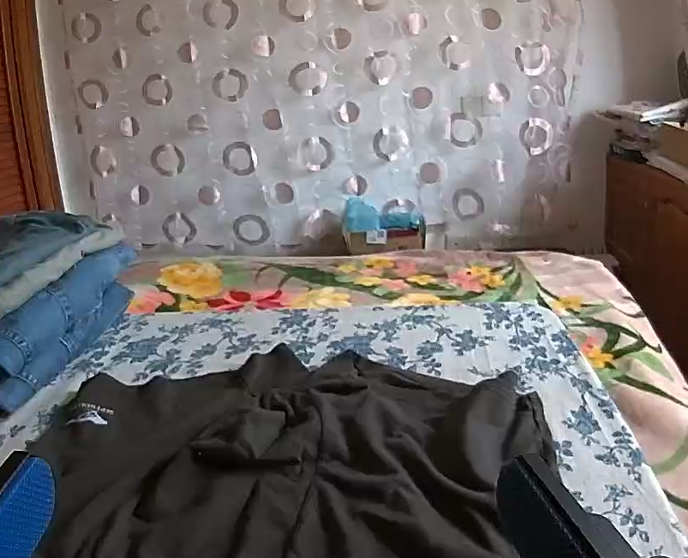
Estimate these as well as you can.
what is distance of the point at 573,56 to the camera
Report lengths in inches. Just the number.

75.5

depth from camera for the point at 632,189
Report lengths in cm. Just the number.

187.2

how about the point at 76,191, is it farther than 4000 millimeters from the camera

no

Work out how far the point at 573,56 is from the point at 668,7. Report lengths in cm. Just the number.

56.6

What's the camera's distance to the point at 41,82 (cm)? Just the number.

202.9

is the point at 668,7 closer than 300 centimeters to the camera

yes

